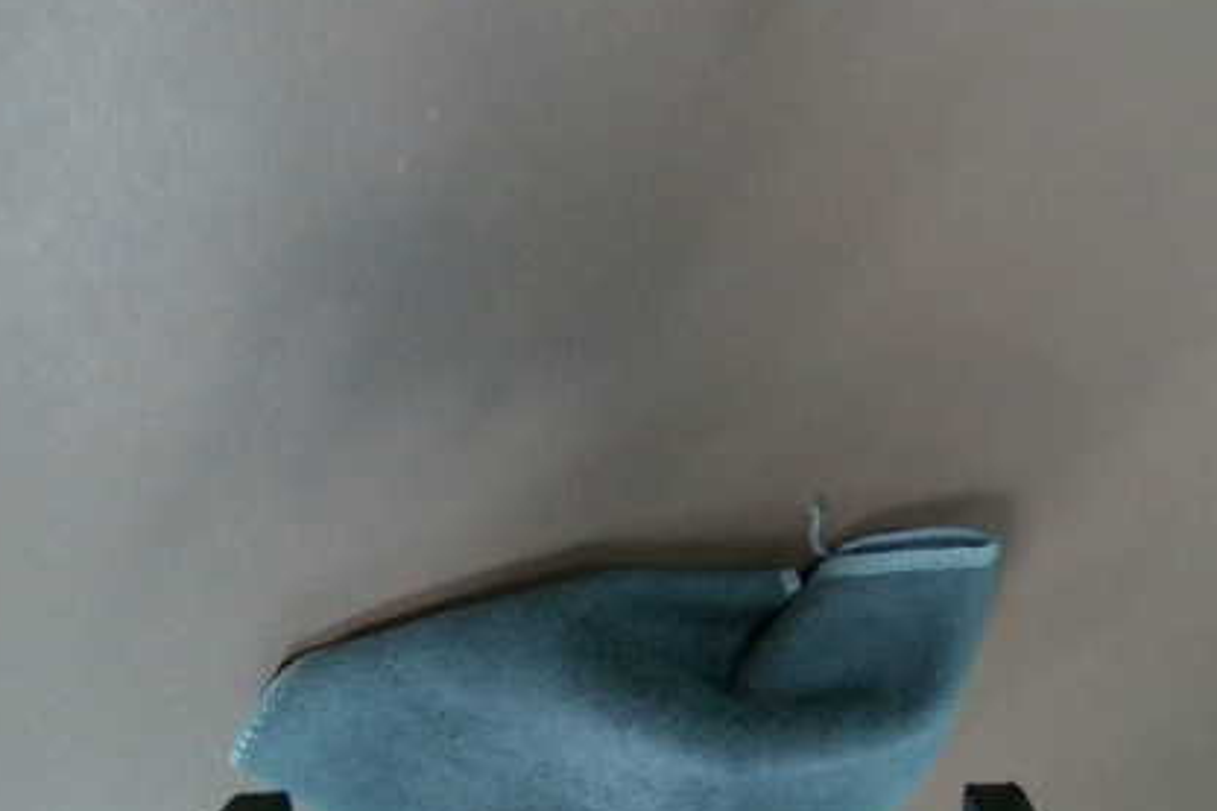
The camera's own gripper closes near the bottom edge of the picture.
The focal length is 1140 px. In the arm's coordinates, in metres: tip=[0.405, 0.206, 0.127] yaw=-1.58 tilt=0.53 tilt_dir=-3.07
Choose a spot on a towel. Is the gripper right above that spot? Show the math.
Towel: pixel (647, 750)
Where the gripper would land: (626, 299)
Error right in the picture ≈ -0.001 m
Error up in the picture ≈ -0.118 m
Picture right, in the arm's axes = (cos(yaw), sin(yaw)) = (cos(-1.58), sin(-1.58)) = (-0.009, -1.000)
Picture up, in the arm's axes = (-sin(yaw), cos(yaw)) = (1.000, -0.009)
Move = error right · picture right + error up · picture up = -0.001 · (-0.009, -1.000) + (-0.118) · (1.000, -0.009) = (-0.118, 0.002) m
Goal = tip + move = (0.405, 0.206) + (-0.118, 0.002) = (0.287, 0.208) m
Distance to move = √((-0.118)² + 0.002²) = 0.118 m
Lined up (within 0.02 m)? 0.118 ≥ 0.02, so no
